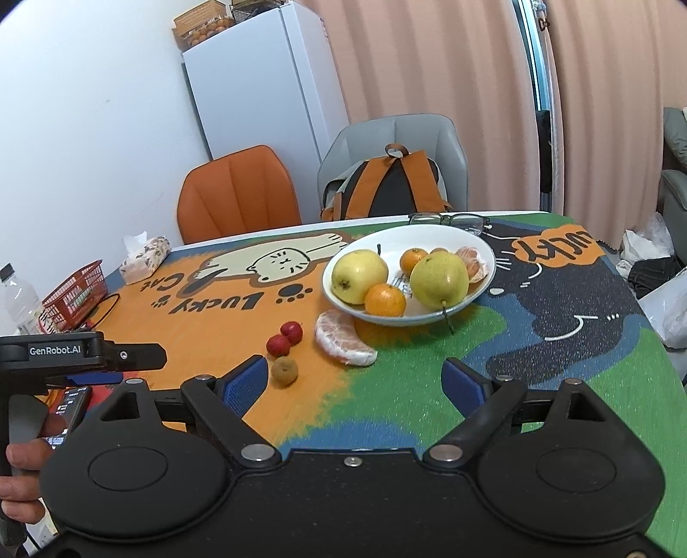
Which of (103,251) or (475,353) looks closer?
(475,353)

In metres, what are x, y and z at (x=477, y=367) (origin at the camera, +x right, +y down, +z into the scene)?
(0.115, 0.078, 0.273)

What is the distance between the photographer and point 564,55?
3.198 feet

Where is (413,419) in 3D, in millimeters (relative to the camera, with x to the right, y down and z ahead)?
(50, 113, 244)

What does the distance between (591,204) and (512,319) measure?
5.330ft

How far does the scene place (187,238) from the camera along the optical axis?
1122 millimetres

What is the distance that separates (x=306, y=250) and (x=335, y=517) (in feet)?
1.763

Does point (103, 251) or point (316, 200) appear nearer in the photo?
point (103, 251)

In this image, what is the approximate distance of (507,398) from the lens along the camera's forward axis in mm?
78

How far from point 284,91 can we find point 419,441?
3.997ft

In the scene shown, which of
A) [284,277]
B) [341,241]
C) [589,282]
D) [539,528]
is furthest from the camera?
[341,241]

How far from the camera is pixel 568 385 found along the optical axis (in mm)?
77

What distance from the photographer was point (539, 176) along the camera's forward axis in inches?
55.58

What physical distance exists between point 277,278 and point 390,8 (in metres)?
1.474

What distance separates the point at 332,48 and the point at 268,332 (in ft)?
4.970

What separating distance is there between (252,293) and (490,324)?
0.339 meters

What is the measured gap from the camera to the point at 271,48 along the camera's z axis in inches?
37.08

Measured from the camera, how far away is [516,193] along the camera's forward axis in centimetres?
147.7

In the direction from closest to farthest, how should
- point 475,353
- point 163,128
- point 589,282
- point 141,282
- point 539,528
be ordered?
point 539,528 → point 475,353 → point 589,282 → point 141,282 → point 163,128

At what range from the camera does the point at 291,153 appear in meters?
1.172

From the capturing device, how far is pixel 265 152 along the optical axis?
113.1 centimetres

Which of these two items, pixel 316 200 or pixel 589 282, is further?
pixel 316 200

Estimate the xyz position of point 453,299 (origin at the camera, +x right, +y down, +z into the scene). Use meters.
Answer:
(0.096, 0.016, 0.295)
